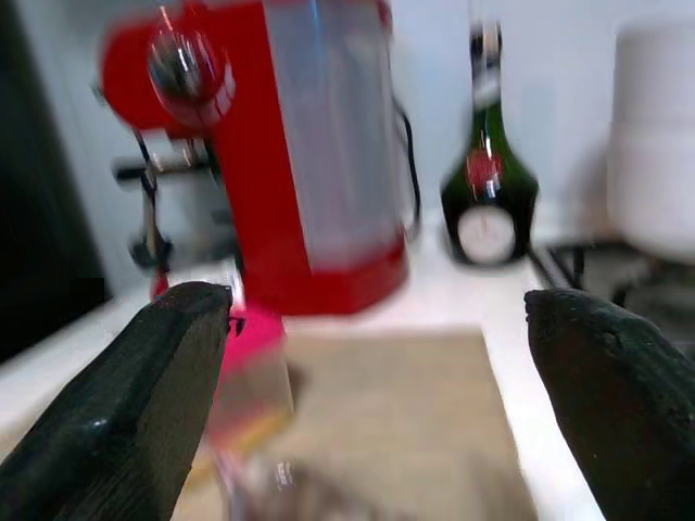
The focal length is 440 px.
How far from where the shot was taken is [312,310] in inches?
15.22

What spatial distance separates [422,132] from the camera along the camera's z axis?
0.503m

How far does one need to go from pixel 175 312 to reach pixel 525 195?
399mm

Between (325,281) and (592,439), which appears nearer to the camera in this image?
(592,439)

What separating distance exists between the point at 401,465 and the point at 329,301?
173mm

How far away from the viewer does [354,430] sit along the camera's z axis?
0.259 m

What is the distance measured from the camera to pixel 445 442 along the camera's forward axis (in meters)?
0.242

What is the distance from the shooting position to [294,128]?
1.105 ft

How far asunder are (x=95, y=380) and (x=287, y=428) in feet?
0.726

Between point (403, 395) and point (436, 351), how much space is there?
62 mm

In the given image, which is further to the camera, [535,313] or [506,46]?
[506,46]

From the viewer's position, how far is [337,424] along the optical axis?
0.266 meters

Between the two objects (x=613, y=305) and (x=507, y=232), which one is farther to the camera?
(x=507, y=232)

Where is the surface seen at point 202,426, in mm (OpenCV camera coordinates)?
(-27, 33, 84)

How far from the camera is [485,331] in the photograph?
14.11 inches

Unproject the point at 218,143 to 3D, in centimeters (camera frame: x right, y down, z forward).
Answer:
(-10.3, -9.1, 35.8)

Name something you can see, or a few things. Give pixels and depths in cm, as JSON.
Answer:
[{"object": "pink tub", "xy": [250, 368], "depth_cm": 23.1}]

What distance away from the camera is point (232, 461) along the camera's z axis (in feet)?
0.751
